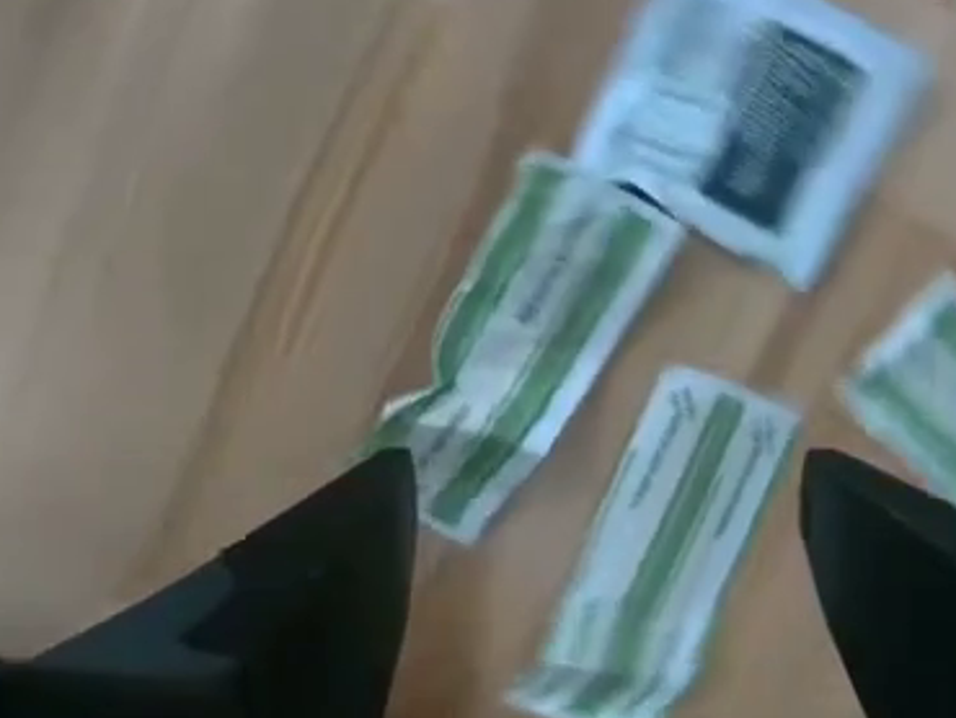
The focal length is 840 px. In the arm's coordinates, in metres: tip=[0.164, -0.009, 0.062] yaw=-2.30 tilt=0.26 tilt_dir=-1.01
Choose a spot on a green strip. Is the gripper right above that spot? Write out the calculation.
Green strip: at (662, 535)
Spot straight below the gripper: (566, 411)
Offset right in the image: about 0.022 m
Offset up in the image: about -0.027 m
Image right, in the arm's axes = (cos(yaw), sin(yaw)) = (cos(-2.30), sin(-2.30)) = (-0.666, -0.746)
Image up, in the arm's axes = (-sin(yaw), cos(yaw)) = (0.746, -0.666)
Move = offset right * image right + offset up * image up = 0.022 * (-0.666, -0.746) + (-0.027) * (0.746, -0.666) = (-0.035, 0.002) m
New position = tip + move = (0.164, -0.009) + (-0.035, 0.002) = (0.129, -0.007) m
Distance to move = sqrt((-0.035)^2 + 0.002^2) = 0.035 m
Lined up (within 0.02 m)? 0.035 >= 0.02, so no
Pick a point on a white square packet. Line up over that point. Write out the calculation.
White square packet: at (758, 109)
Spot straight below the gripper: (566, 411)
Offset right in the image: about 0.038 m
Offset up in the image: about 0.061 m
Image right, in the arm's axes = (cos(yaw), sin(yaw)) = (cos(-2.30), sin(-2.30)) = (-0.666, -0.746)
Image up, in the arm's axes = (-sin(yaw), cos(yaw)) = (0.746, -0.666)
Move = offset right * image right + offset up * image up = 0.038 * (-0.666, -0.746) + 0.061 * (0.746, -0.666) = (0.020, -0.069) m
New position = tip + move = (0.164, -0.009) + (0.020, -0.069) = (0.184, -0.078) m
Distance to move = sqrt(0.020^2 + (-0.069)^2) = 0.072 m
Lined up already (within 0.02 m)? 0.072 >= 0.02, so no
